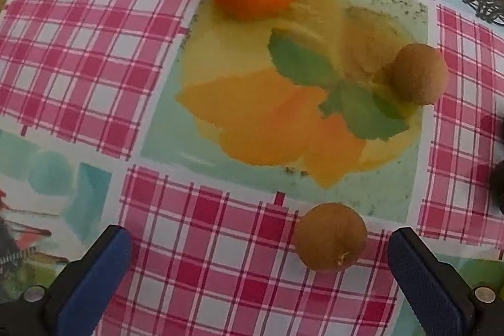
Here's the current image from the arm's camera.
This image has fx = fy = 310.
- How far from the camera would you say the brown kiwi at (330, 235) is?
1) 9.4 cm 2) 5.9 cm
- 1
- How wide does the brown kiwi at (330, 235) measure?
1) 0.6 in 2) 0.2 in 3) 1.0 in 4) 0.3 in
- 3
